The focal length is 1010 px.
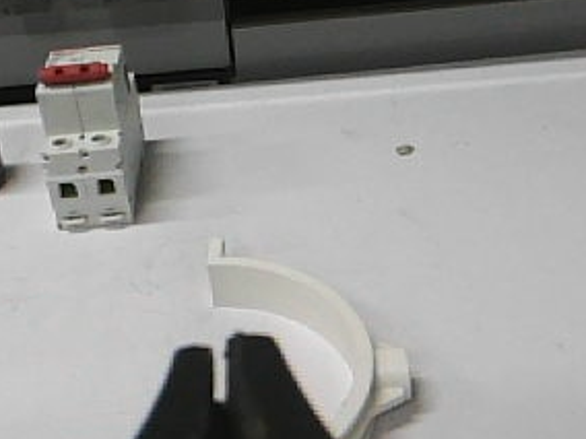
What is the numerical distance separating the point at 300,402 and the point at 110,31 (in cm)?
49.0

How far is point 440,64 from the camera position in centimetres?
57.8

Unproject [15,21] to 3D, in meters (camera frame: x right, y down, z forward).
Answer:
(-0.154, -0.110, 0.551)

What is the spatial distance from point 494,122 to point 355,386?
0.218m

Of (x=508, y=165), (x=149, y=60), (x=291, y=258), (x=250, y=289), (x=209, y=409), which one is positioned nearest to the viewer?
(x=209, y=409)

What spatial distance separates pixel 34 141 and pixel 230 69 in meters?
0.122

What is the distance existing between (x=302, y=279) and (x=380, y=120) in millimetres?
161

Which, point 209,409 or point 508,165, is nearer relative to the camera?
point 209,409

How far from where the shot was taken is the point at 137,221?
46.7 centimetres

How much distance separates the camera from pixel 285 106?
0.549m

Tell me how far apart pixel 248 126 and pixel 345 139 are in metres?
0.053

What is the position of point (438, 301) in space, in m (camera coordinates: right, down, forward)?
(0.056, 0.032, 0.406)

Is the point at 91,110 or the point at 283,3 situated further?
the point at 283,3

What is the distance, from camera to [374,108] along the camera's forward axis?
0.539m

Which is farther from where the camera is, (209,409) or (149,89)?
(149,89)

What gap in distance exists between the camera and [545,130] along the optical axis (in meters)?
0.508

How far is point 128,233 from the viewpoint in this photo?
45.9 cm

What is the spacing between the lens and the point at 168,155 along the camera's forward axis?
0.514 metres

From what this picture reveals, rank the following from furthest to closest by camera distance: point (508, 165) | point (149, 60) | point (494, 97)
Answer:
point (149, 60)
point (494, 97)
point (508, 165)

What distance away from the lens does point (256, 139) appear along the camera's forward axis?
522 millimetres

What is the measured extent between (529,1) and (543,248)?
19.1 centimetres

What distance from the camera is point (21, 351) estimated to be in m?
0.397

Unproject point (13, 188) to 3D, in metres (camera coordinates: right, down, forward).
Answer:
(-0.139, -0.015, 0.498)
